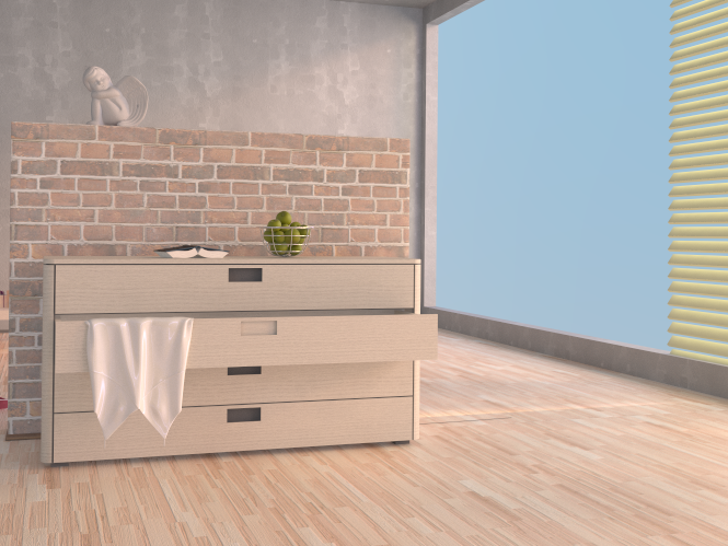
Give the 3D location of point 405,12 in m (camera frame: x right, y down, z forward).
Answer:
(0.32, -2.03, 7.48)

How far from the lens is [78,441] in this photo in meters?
2.88

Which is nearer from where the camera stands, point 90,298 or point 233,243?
point 90,298

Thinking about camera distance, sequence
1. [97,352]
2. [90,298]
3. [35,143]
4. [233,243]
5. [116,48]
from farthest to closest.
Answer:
1. [116,48]
2. [233,243]
3. [35,143]
4. [90,298]
5. [97,352]

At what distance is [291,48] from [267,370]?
4.62 metres

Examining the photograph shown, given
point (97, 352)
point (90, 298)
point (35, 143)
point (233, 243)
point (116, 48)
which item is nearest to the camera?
point (97, 352)

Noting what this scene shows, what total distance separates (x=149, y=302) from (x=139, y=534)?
851 millimetres

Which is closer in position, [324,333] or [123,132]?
[324,333]

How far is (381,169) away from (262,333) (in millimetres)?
1032

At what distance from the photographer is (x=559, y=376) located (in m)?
4.79

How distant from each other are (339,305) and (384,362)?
0.24m

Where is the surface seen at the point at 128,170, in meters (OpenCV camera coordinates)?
(-0.81, -0.35, 3.34)

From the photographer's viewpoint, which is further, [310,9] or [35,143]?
[310,9]

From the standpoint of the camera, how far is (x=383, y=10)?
742 centimetres

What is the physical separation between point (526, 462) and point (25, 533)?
146 centimetres

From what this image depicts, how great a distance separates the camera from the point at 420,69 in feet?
24.7

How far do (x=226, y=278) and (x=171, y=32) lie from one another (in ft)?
14.5

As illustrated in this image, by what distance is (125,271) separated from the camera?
2.90m

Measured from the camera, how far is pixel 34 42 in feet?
21.8

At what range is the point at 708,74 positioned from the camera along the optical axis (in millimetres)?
4296

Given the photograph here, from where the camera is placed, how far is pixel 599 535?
2268 millimetres

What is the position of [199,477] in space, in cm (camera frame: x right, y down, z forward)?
(-46, 58, 278)

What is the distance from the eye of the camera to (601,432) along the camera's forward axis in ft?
11.3
